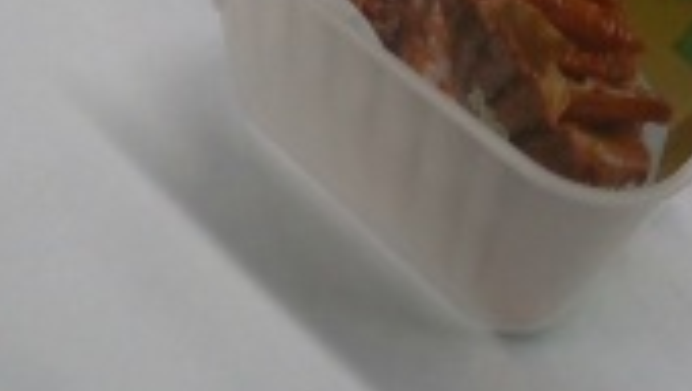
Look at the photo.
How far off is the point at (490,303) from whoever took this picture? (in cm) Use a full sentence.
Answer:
The point at (490,303) has a depth from the camera of 25.2 cm.
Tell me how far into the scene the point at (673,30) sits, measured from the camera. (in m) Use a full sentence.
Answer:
From the viewpoint of this photo, the point at (673,30) is 0.200 m away.
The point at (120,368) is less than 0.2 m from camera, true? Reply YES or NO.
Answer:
NO
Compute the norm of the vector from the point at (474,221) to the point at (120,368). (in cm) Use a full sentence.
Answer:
A straight line from the point at (474,221) to the point at (120,368) would be 10.7 cm long.
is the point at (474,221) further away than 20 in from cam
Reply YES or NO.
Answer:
NO
